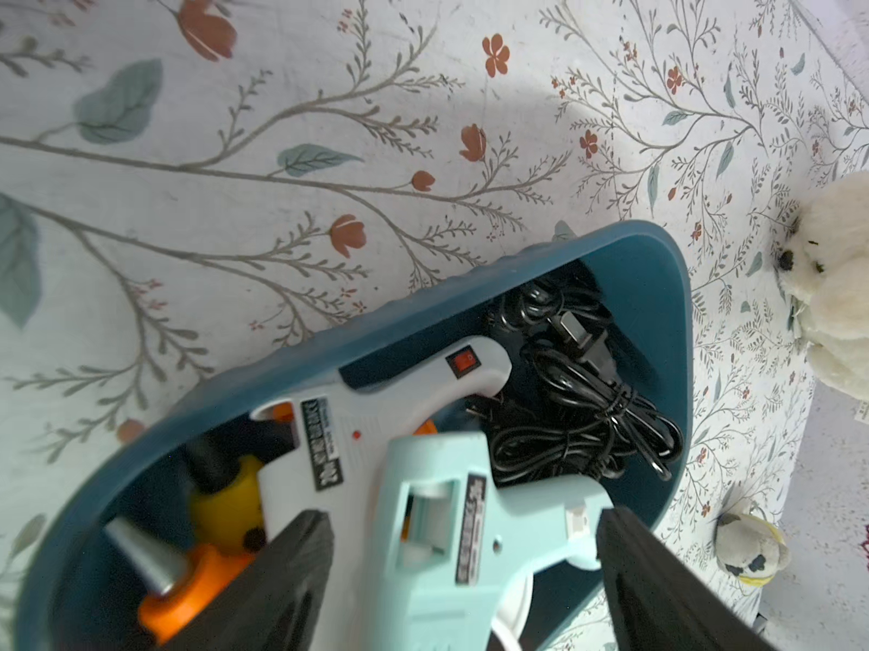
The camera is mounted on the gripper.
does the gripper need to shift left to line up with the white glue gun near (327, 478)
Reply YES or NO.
YES

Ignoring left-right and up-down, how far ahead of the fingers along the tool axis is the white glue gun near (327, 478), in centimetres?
2.1

